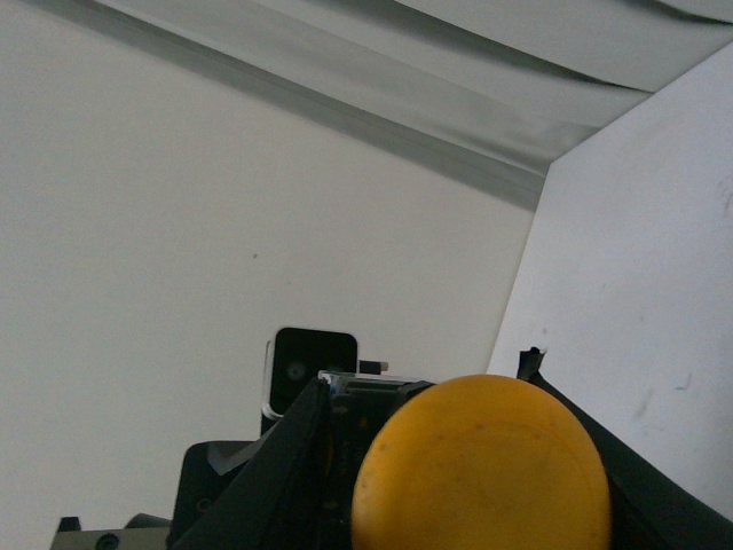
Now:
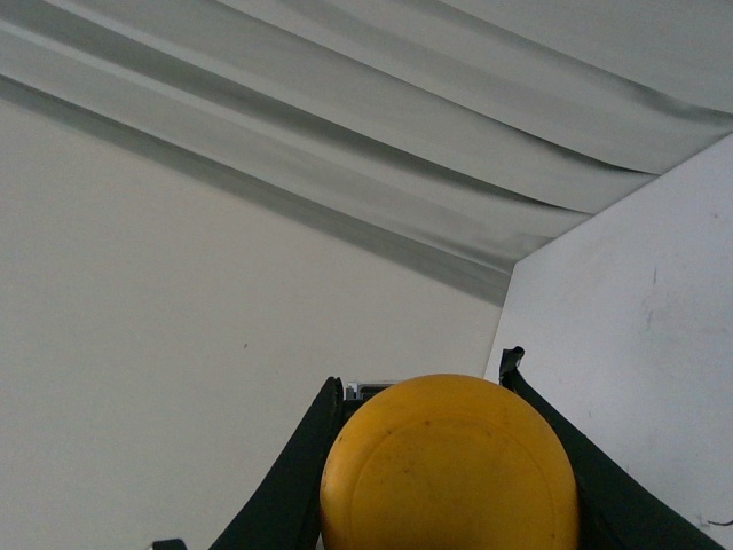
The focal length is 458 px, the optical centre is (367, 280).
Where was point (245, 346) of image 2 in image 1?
[254, 257]
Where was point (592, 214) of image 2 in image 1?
[652, 92]
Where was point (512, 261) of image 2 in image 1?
[548, 161]
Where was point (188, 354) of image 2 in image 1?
[194, 266]
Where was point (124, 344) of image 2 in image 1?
[125, 255]
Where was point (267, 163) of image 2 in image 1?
[268, 46]
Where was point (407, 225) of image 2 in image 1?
[429, 119]
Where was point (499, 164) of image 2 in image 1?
[546, 25]
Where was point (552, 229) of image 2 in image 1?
[600, 116]
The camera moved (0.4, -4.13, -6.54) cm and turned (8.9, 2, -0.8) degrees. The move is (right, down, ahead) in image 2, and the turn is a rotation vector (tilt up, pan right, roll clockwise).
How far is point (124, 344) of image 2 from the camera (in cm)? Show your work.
Match in image 1: (125, 255)
Lens distortion: small
Corrected for the turn = (125, 255) rotated by (-8.9, -2, 0.8) degrees = (103, 323)
Shift in x = 103 - 124 = -21 px
Pixels from centre = 103 - 367 = -264 px
Depth = (focal length * move right - pixels from centre * move ahead) / shift = (458 * 0.4 - (-264) * (-6.54)) / (-21) = (183.2 - 1726.56) / (-21) = -1543.36 / (-21) = 73.5 cm
